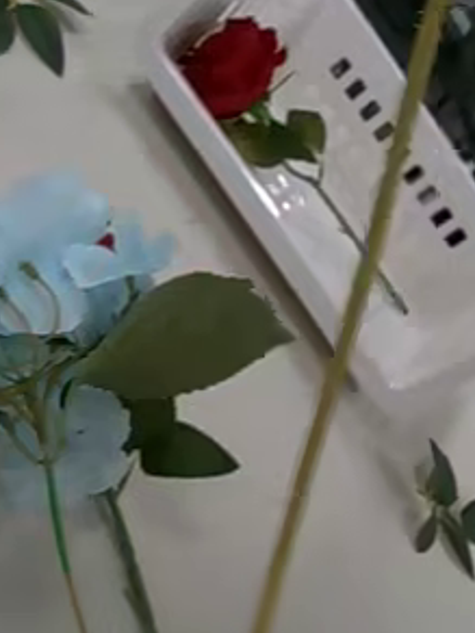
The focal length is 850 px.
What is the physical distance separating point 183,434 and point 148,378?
0.335ft

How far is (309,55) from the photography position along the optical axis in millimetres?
876

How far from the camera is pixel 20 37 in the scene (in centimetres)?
60.7

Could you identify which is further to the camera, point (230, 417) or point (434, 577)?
point (434, 577)

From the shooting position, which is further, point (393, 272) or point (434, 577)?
point (393, 272)

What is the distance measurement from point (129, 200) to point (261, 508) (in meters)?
0.231

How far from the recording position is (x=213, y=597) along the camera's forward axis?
45.1cm

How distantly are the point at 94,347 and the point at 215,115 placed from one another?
1.331 ft

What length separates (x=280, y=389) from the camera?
0.614 metres

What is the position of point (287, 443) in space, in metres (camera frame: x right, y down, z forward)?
(0.034, 0.088, 0.583)

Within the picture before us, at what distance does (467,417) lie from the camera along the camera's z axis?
0.841 meters

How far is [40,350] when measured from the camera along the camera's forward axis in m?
0.339

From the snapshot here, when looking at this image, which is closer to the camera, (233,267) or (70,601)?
(70,601)

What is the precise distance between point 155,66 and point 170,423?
31.6 cm

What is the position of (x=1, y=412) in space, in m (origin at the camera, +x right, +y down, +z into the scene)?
(-0.094, 0.039, 0.333)

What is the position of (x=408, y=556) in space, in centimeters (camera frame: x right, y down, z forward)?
(12.7, 17.9, 62.2)

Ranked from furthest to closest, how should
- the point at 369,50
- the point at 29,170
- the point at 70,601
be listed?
1. the point at 369,50
2. the point at 29,170
3. the point at 70,601

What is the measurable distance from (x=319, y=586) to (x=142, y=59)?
410mm

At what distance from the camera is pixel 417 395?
25.68 inches

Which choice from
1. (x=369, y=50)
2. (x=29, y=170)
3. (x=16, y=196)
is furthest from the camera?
(x=369, y=50)

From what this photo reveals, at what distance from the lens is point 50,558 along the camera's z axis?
0.386 metres

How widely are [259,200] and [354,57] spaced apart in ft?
0.907

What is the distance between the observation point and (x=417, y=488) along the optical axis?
68.7 centimetres
